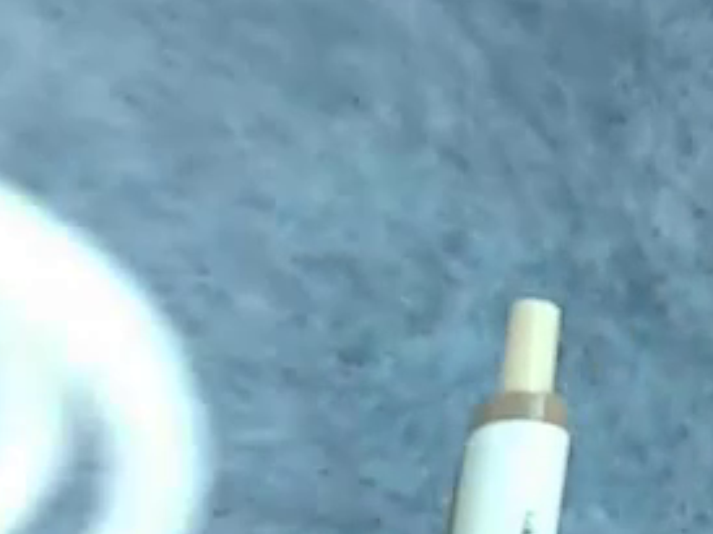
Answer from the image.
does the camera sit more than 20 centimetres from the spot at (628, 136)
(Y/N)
N
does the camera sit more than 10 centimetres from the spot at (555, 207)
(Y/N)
Y
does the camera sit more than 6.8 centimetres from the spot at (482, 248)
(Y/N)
Y
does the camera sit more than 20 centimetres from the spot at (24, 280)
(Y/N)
N
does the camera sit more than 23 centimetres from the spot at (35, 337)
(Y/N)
N
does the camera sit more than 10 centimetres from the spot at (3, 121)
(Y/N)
Y
